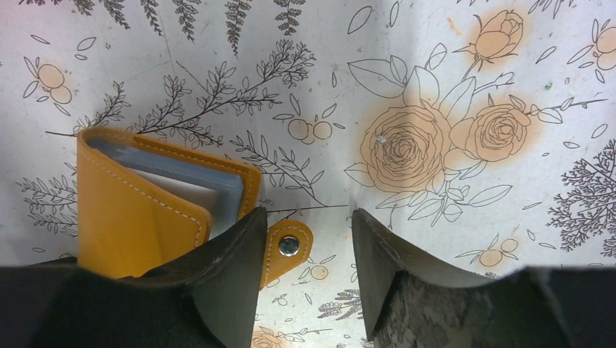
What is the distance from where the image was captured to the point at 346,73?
12.9 cm

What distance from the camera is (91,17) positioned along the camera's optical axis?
0.12 meters

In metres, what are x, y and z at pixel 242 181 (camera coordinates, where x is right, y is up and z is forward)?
(-0.030, -0.002, 0.139)

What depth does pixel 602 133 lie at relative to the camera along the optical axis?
13.8cm

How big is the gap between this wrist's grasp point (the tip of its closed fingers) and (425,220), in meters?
0.06

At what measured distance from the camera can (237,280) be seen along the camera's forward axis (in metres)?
0.09

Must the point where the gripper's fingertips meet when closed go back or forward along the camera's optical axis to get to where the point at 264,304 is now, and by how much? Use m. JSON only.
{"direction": "forward", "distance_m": 0.024}

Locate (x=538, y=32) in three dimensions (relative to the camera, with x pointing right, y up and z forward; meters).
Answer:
(0.090, 0.057, 0.123)

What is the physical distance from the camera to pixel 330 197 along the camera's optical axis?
0.490ft

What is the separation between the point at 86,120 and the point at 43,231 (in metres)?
0.07

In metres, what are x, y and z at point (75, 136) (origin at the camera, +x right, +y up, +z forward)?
(-0.105, 0.018, 0.139)

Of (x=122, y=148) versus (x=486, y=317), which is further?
(x=122, y=148)

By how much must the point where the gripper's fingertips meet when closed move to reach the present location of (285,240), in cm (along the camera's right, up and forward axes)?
(-1.1, -1.2, 0.4)

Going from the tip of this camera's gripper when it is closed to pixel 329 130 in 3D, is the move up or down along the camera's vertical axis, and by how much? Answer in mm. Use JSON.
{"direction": "up", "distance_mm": 39}

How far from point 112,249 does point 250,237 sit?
56 millimetres

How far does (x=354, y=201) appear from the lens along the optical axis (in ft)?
0.49

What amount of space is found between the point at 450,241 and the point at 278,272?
88mm

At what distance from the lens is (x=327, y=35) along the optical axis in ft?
0.41

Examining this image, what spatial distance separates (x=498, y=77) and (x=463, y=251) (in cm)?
8.6

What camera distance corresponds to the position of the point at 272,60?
0.417 ft

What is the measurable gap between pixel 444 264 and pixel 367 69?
82 millimetres

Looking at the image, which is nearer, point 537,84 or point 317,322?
point 537,84

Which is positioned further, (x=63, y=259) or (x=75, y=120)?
(x=63, y=259)

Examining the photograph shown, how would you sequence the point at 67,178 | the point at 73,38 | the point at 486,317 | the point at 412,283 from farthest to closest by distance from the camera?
the point at 67,178 → the point at 73,38 → the point at 412,283 → the point at 486,317

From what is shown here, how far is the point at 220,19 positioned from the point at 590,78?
0.15m

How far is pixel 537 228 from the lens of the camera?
15.6cm

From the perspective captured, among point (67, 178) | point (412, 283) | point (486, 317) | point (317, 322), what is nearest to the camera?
point (486, 317)
